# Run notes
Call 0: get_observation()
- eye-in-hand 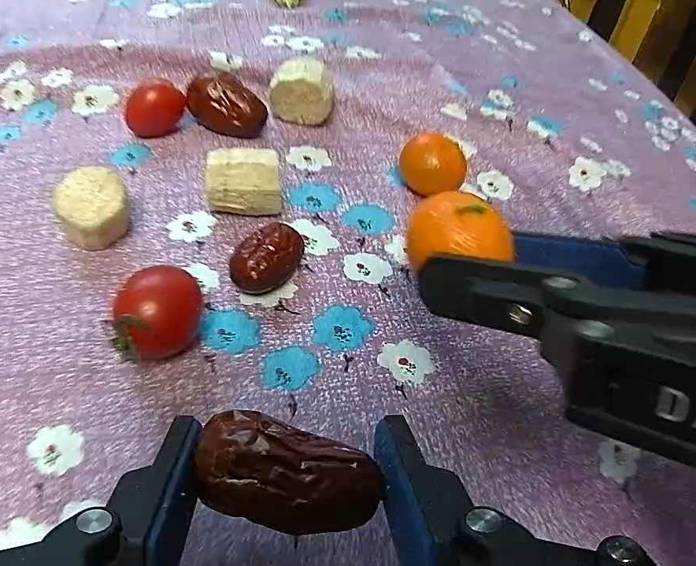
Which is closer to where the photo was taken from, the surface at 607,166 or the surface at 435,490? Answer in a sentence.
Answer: That's the surface at 435,490.
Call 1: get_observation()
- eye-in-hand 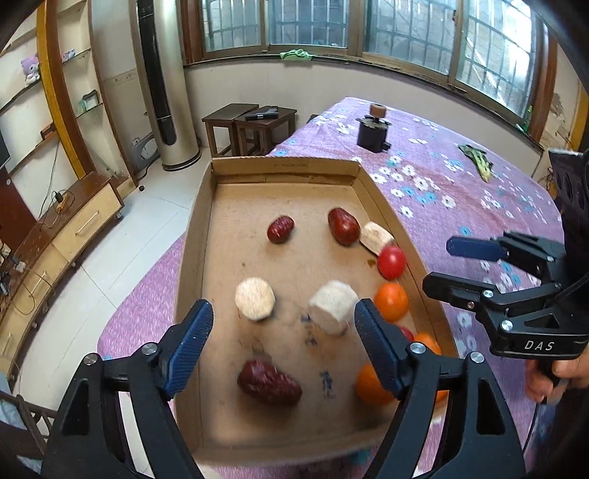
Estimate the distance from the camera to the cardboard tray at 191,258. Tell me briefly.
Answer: Depth: 183 millimetres.
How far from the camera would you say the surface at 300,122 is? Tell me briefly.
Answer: About 1437 millimetres from the camera.
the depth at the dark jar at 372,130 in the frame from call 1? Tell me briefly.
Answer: About 363 millimetres.
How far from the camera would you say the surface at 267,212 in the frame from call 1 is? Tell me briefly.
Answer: 259 millimetres or so.
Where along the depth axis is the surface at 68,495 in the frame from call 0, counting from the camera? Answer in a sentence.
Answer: I'd say 117 millimetres.
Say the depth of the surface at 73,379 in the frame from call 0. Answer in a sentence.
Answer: It's roughly 143 millimetres from the lens.
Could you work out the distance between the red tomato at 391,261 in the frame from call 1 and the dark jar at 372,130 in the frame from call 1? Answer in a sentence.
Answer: That's roughly 285 millimetres.
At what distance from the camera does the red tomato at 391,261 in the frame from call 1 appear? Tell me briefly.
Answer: About 198 millimetres from the camera.
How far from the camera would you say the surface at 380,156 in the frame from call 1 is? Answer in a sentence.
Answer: The depth is 362 millimetres.
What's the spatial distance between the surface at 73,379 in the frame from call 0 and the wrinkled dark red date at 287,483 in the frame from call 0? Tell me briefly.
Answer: About 92 millimetres apart.
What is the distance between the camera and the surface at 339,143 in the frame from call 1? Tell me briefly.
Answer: 387 millimetres or so.
